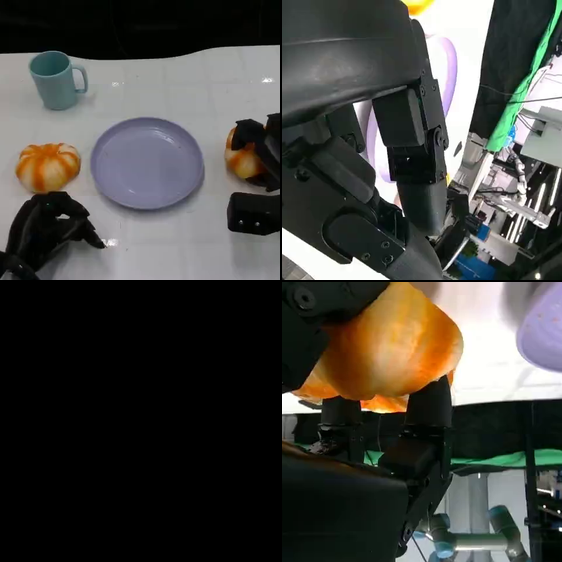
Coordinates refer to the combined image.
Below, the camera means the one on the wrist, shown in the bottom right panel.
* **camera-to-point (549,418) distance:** 72.1 centimetres
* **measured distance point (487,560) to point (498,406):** 92.2 centimetres
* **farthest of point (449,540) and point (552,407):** point (449,540)
